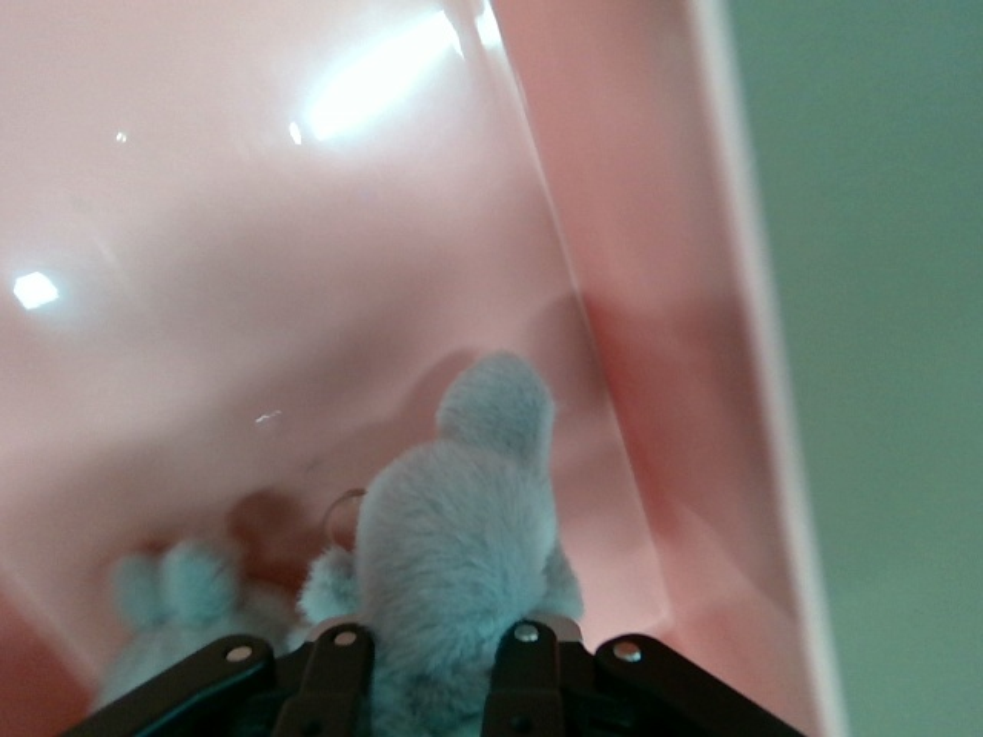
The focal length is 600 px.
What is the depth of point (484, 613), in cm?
11.9
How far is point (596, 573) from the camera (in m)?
0.231
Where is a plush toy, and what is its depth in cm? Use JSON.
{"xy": [455, 559], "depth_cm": 12.6}
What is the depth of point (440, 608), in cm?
11.9
